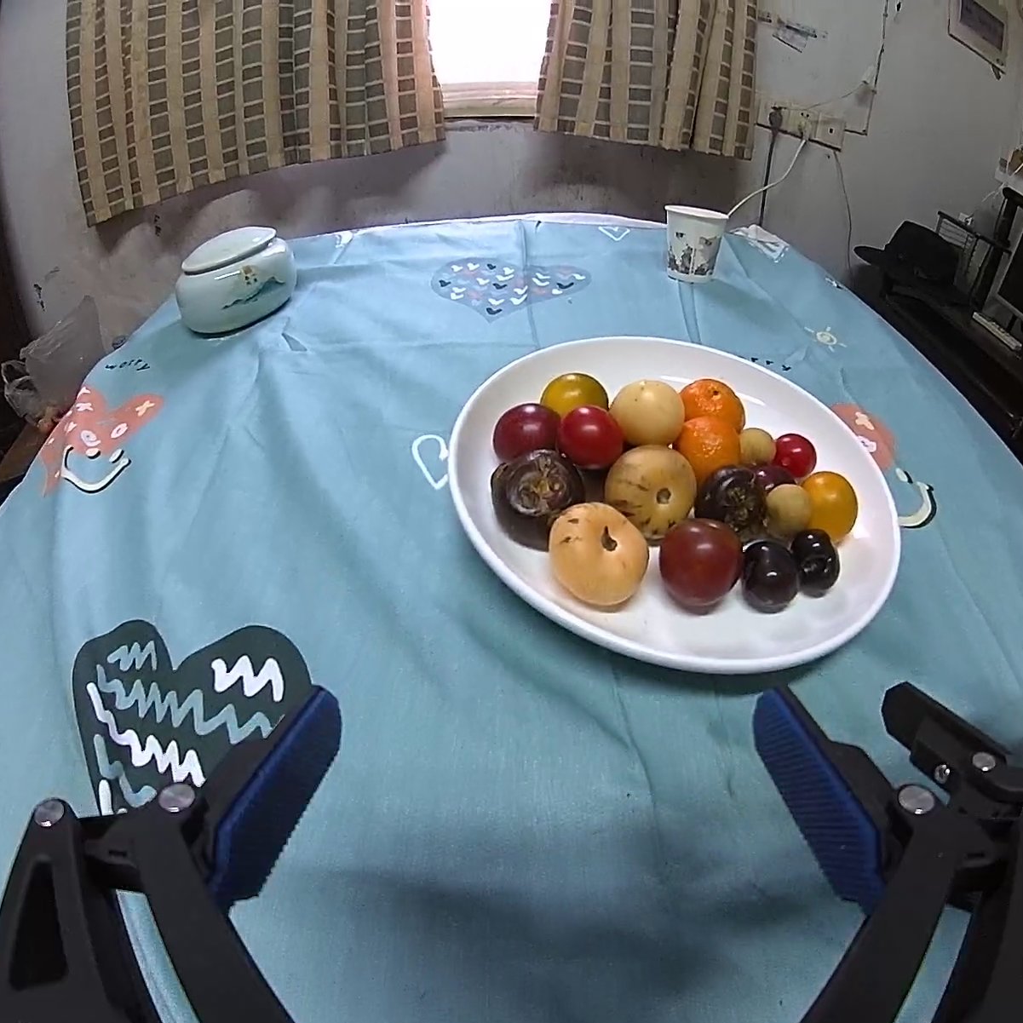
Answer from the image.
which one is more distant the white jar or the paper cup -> the paper cup
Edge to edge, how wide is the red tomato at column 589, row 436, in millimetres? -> 32 millimeters
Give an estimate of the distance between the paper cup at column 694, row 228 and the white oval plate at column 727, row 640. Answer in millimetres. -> 464 millimeters
